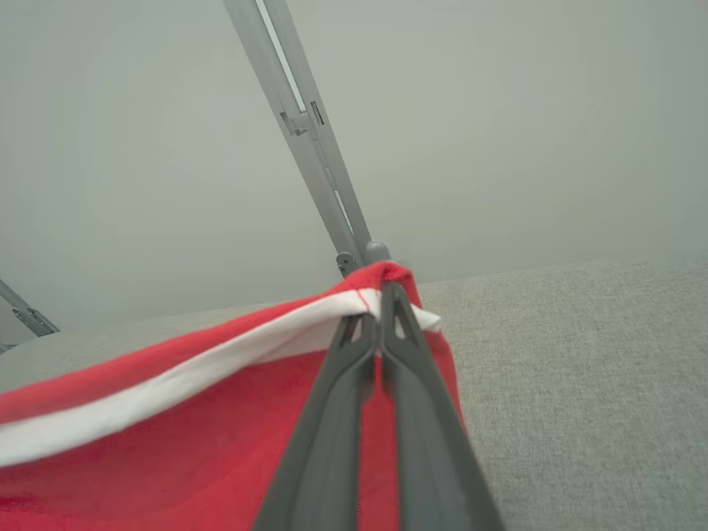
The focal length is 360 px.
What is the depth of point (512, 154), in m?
0.472
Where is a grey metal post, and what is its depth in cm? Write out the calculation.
Position in the image: (305, 140)
Edges: (284, 137), (332, 117)
Size in pixels = √((332 - 284)² + (137 - 117)²) = 52 px
Actual size ≈ 7.0 cm
Distance from the camera = focal length · actual size / size in pixels = 360 · 7.0 / 52 = 48.5 cm
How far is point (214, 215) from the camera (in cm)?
59.8
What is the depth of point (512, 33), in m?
0.398
